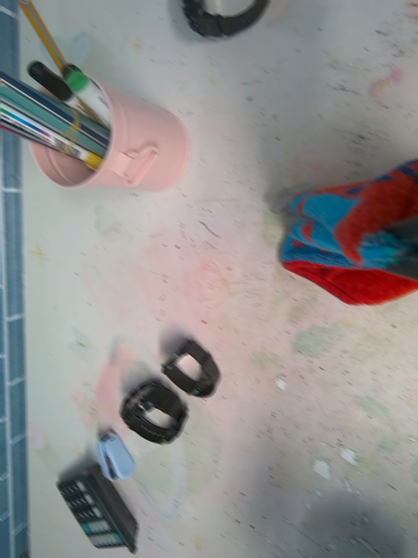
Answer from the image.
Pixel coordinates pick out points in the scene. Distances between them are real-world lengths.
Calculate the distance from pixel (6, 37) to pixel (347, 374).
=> 618 mm.
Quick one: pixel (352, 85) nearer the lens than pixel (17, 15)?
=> Yes.
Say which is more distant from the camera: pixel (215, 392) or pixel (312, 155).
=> Pixel (215, 392).
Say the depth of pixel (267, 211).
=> 316 mm.
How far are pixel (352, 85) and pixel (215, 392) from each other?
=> 359 mm.
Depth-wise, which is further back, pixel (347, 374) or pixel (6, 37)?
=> Pixel (6, 37).
